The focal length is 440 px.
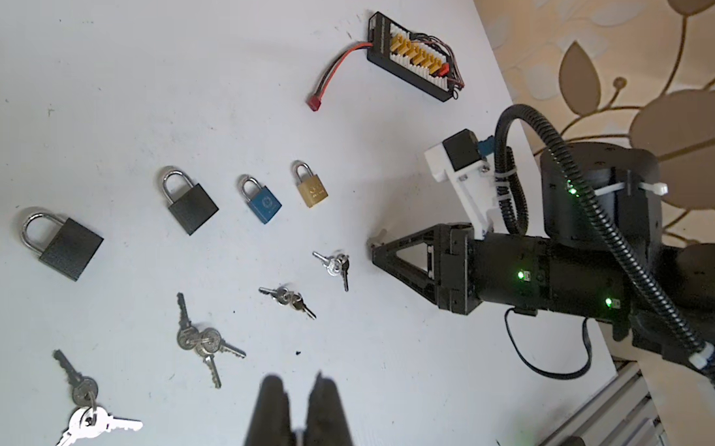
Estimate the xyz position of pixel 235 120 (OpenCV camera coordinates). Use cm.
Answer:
(-11.9, -9.3, 40.1)

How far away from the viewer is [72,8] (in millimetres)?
325

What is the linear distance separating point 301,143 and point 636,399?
23.52 inches

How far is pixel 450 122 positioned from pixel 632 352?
432mm

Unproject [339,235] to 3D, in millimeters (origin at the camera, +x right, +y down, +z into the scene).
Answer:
(-21, 10, 448)

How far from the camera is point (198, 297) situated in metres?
0.35

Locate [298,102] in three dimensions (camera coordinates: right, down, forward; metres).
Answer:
(-0.065, -0.123, 0.454)

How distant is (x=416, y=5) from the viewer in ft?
2.09

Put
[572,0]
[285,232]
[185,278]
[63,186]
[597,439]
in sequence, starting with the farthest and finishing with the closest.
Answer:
[572,0]
[597,439]
[285,232]
[185,278]
[63,186]

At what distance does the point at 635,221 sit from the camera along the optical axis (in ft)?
1.04

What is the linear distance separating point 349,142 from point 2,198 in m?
0.33

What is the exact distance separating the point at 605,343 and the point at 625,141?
292mm

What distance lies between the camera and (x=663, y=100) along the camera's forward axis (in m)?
0.66

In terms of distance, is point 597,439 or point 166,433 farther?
point 597,439

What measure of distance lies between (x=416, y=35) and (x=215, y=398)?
0.47m

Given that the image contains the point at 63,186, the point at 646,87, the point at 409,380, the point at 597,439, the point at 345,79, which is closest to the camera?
the point at 63,186

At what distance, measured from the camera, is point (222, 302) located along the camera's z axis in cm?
35.8

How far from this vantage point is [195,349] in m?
0.34

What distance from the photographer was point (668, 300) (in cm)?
30.4

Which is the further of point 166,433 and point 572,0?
point 572,0

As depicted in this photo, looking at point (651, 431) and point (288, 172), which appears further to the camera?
point (651, 431)

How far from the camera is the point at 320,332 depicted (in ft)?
1.34

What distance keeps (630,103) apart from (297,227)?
556 mm
